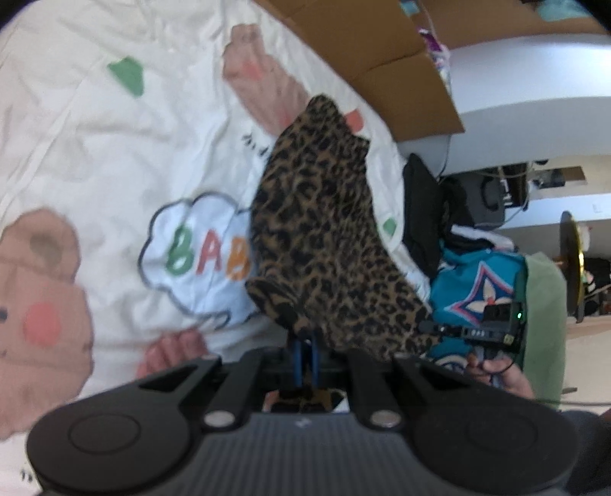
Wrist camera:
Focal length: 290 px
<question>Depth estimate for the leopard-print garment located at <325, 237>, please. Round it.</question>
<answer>Approximately 14 inches</answer>
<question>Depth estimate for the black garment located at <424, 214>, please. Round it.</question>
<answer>Approximately 26 inches</answer>
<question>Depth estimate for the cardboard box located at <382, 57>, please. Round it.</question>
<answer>Approximately 19 inches</answer>
